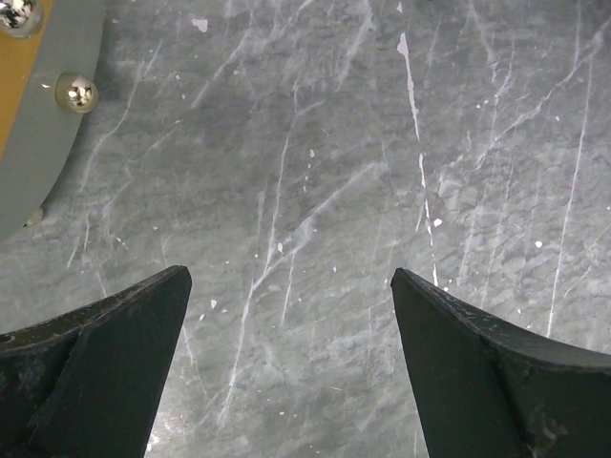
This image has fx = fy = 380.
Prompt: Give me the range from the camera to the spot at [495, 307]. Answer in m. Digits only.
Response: 0.344

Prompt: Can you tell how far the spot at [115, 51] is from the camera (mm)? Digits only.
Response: 281

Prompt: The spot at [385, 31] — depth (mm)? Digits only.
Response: 335

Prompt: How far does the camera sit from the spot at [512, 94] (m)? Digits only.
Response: 0.364

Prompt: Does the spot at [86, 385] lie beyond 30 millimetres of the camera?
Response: yes

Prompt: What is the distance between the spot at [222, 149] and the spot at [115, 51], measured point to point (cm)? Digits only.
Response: 10.8

